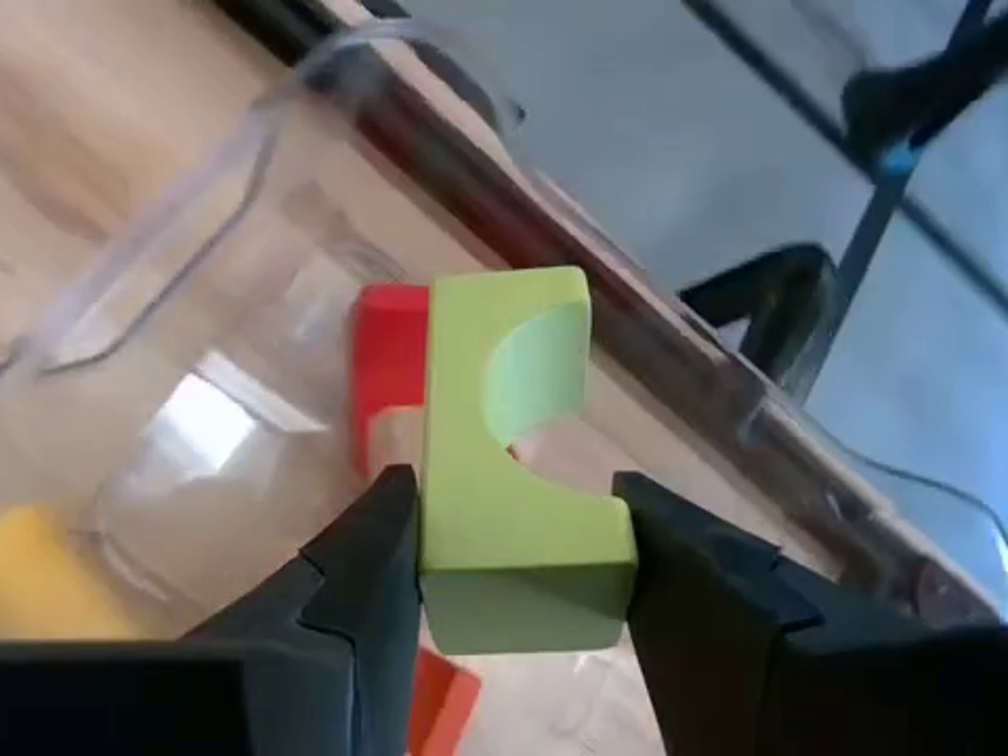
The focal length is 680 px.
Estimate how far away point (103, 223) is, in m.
0.236
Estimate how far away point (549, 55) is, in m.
1.413
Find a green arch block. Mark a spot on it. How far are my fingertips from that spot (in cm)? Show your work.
Where the fingertips would meet: at (524, 496), depth: about 10.9 cm
Green arch block: at (526, 570), depth: about 8.7 cm
Forward = object depth - fingertip depth = 8.7 - 10.9 = -2.2 cm
Right of the fingertips: about -0.2 cm
Down from the fingertips: about 0.6 cm
Distance = sqrt(forward^2 + right^2 + down^2) = sqrt((-2.2)^2 + (-0.2)^2 + 0.6^2) = 2.3 cm
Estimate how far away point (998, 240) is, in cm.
181.1
